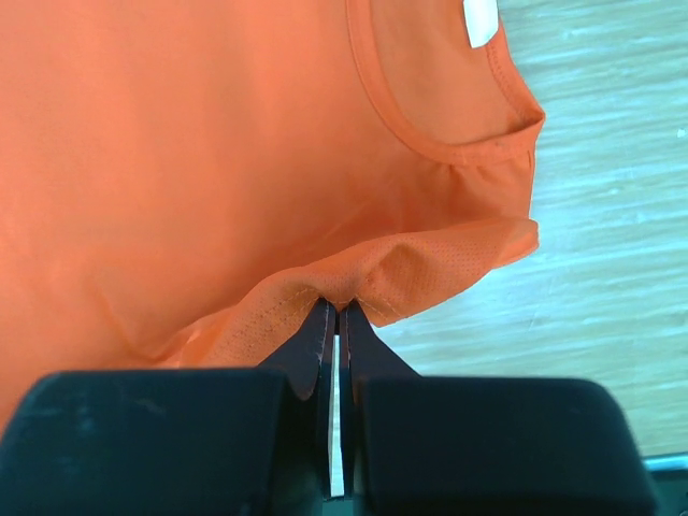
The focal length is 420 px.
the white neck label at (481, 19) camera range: 236 mm
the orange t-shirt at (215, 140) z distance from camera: 262 mm
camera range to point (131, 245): 280 mm
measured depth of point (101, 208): 273 mm
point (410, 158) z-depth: 264 mm
